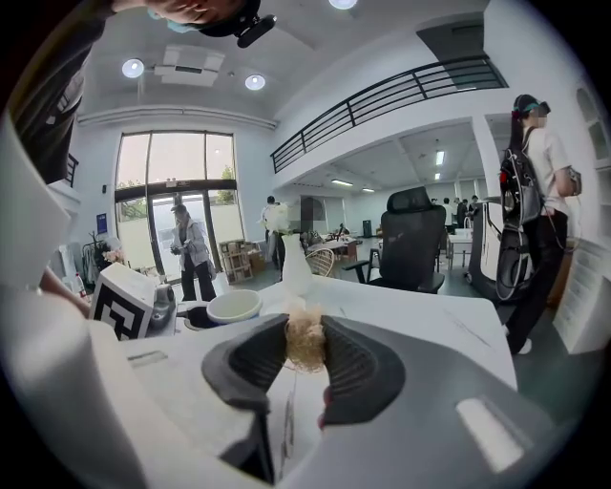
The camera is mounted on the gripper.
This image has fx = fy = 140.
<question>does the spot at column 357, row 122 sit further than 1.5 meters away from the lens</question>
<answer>Yes.</answer>
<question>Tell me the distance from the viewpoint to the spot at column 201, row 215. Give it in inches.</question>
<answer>It's roughly 133.0 inches from the lens.</answer>
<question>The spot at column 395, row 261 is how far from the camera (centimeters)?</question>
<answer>About 100.1 centimeters from the camera.</answer>
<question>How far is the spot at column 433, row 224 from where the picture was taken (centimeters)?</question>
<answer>The depth is 75.1 centimeters.</answer>
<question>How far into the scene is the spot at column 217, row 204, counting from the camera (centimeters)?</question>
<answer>It's 363.8 centimeters away.</answer>
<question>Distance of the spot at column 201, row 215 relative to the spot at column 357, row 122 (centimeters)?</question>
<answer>They're about 441.4 centimeters apart.</answer>
